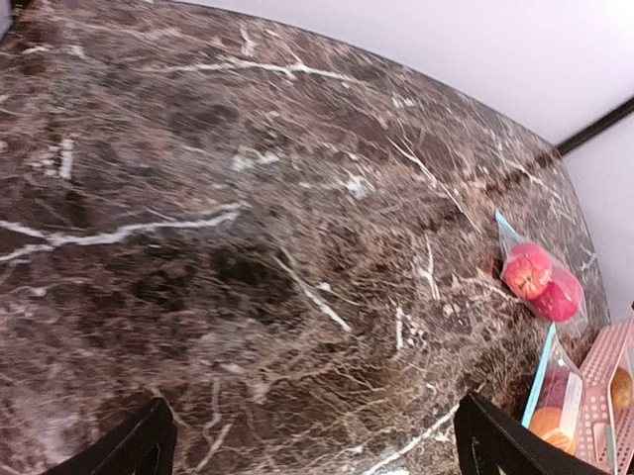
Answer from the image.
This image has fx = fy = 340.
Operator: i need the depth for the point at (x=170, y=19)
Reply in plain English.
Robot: The distance from the camera to the point at (x=170, y=19) is 31.6 cm.
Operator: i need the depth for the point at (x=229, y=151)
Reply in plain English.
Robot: The distance from the camera to the point at (x=229, y=151) is 28.6 cm.
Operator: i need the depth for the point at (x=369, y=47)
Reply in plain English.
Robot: The distance from the camera to the point at (x=369, y=47) is 46.9 cm.
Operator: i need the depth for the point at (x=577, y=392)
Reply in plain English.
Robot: The distance from the camera to the point at (x=577, y=392) is 28.4 cm.
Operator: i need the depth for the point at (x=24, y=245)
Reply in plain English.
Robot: The distance from the camera to the point at (x=24, y=245) is 18.6 cm.
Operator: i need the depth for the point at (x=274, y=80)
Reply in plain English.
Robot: The distance from the camera to the point at (x=274, y=80) is 34.1 cm.
